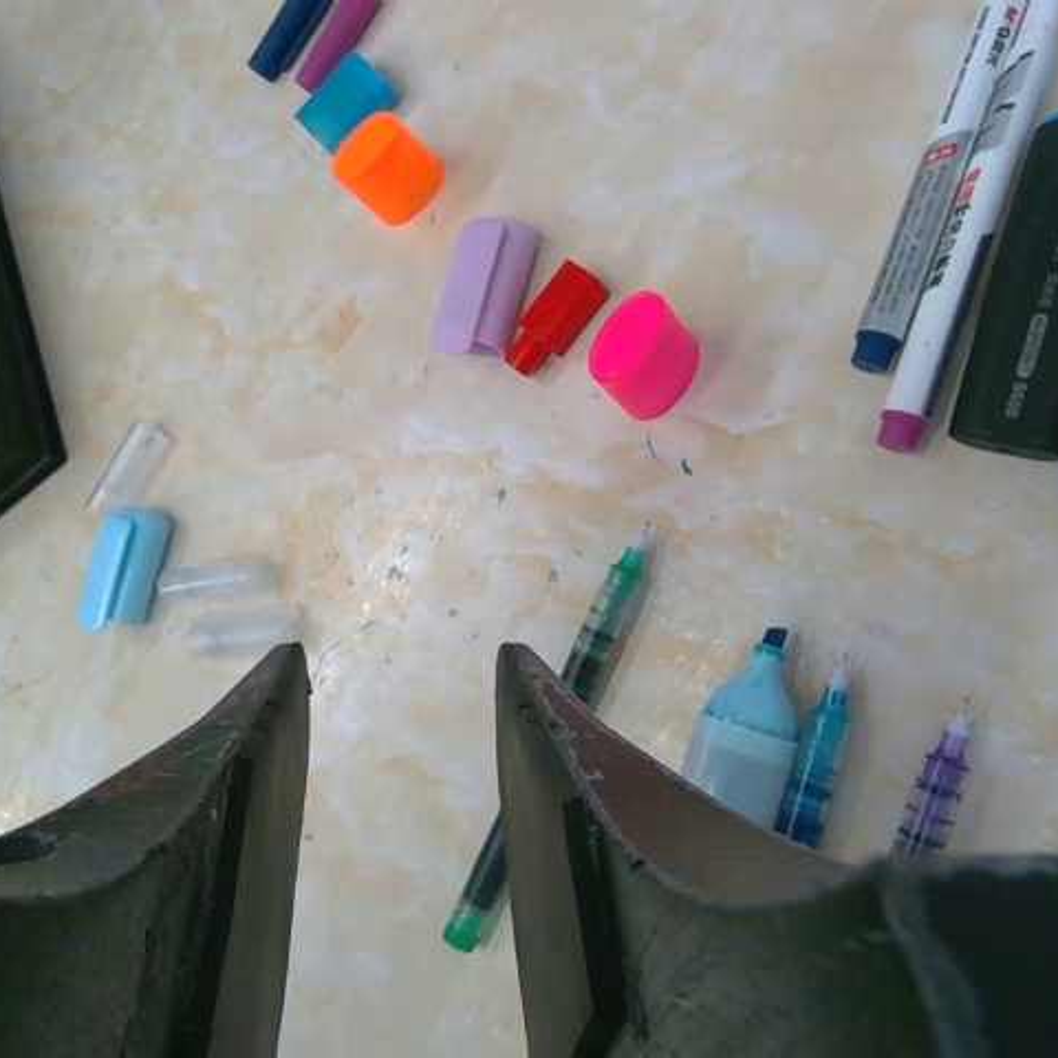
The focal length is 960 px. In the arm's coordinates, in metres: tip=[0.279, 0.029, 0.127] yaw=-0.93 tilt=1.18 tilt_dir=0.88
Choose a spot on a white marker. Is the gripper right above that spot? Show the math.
White marker: at (1001, 142)
Spot straight below the gripper: (626, 713)
Offset right in the image ≈ 0.101 m
Offset up in the image ≈ 0.128 m
Image right, in the arm's axes = (cos(yaw), sin(yaw)) = (cos(-0.93), sin(-0.93)) = (0.598, -0.802)
Image up, in the arm's axes = (-sin(yaw), cos(yaw)) = (0.802, 0.598)
Move = offset right × image right + offset up × image up = 0.101 × (0.598, -0.802) + 0.128 × (0.802, 0.598) = (0.163, -0.004) m
New position = tip + move = (0.279, 0.029) + (0.163, -0.004) = (0.442, 0.025) m
Distance to move = √(0.163² + (-0.004)²) = 0.163 m
Lined up (within 0.02 m)? 0.163 ≥ 0.02, so no
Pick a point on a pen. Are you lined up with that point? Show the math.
Pen: at (611, 611)
Spot straight below the gripper: (626, 713)
Offset right in the image ≈ 0.000 m
Offset up in the image ≈ 0.026 m
Image right, in the arm's axes = (cos(yaw), sin(yaw)) = (cos(-0.93), sin(-0.93)) = (0.598, -0.802)
Image up, in the arm's axes = (-sin(yaw), cos(yaw)) = (0.802, 0.598)
Move = offset right × image right + offset up × image up = 0.000 × (0.598, -0.802) + 0.026 × (0.802, 0.598) = (0.021, 0.016) m
New position = tip + move = (0.279, 0.029) + (0.021, 0.016) = (0.300, 0.045) m
Distance to move = √(0.021² + 0.016²) = 0.026 m
Lined up (within 0.02 m)? 0.026 ≥ 0.02, so no
